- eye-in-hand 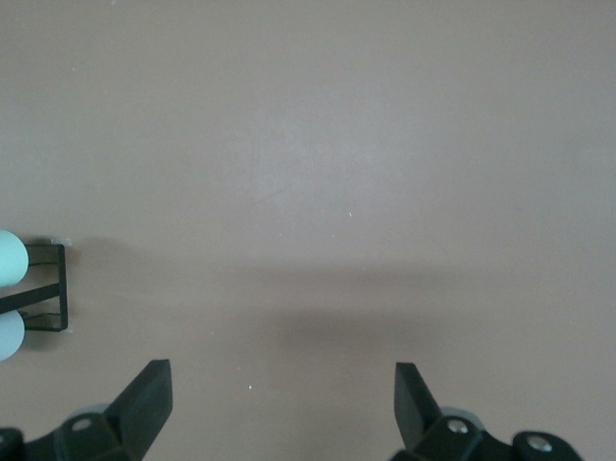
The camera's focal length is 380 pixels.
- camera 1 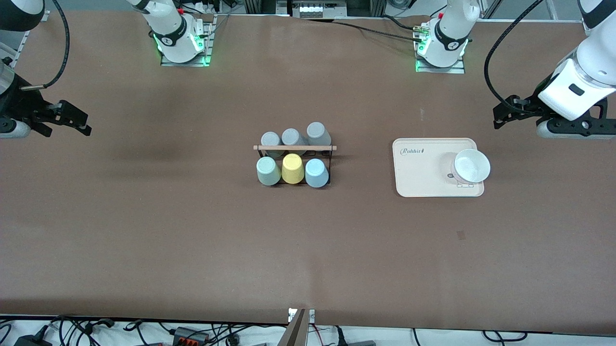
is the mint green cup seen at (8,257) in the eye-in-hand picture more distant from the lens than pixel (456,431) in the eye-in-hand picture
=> Yes.
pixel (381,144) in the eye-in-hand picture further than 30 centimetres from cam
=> Yes.
